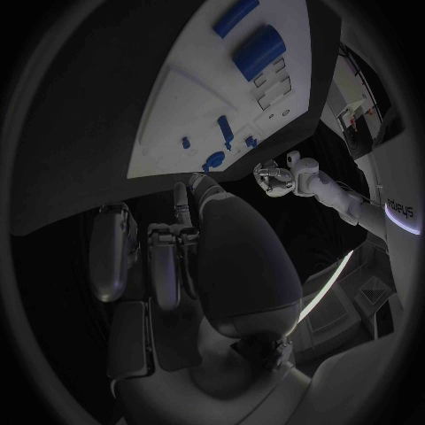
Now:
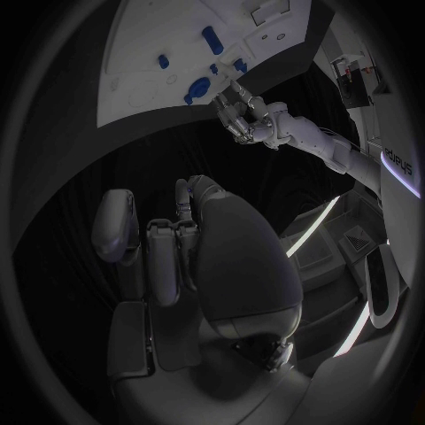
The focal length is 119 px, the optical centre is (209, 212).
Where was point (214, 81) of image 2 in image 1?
[228, 155]
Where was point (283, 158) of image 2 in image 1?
[295, 220]
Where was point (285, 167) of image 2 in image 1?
[296, 229]
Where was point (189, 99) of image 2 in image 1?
[206, 167]
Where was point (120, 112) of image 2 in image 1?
[148, 171]
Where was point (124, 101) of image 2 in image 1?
[152, 164]
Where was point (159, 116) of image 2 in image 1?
[180, 178]
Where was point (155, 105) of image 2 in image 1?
[177, 170]
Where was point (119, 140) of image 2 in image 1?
[143, 191]
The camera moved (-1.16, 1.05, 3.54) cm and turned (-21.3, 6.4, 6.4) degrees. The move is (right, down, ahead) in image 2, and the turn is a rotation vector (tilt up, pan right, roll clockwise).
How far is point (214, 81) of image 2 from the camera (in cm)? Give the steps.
Match in image 1: (228, 155)
Lens distortion: too large to triangulate
Estimated depth ~ 25.9 cm
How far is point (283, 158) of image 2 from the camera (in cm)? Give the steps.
Match in image 1: (295, 220)
Lens distortion: too large to triangulate
Estimated depth ~ 92.7 cm
